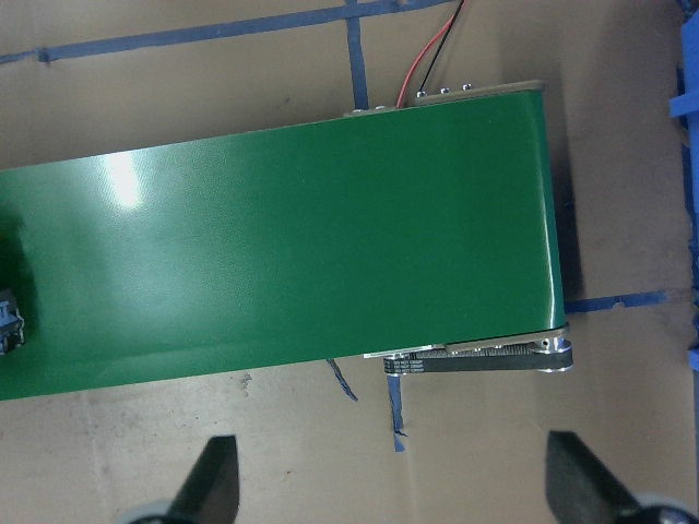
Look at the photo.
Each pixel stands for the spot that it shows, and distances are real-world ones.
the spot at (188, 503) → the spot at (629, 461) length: 15.9 in
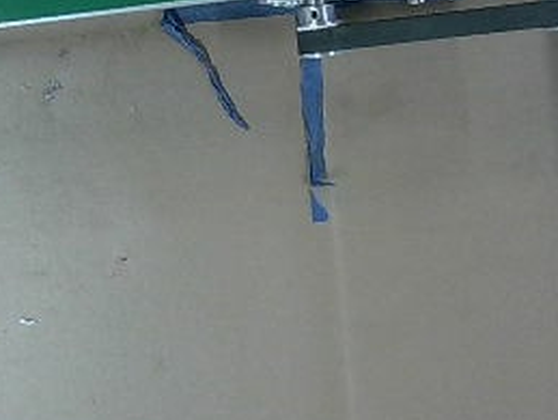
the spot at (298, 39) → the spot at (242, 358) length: 6.1 in
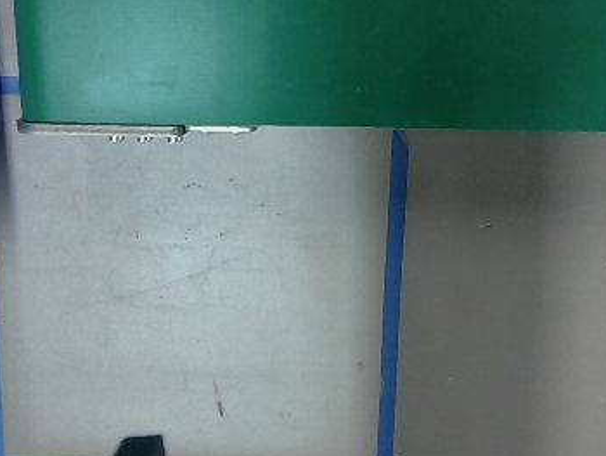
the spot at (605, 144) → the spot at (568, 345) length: 4.8 in
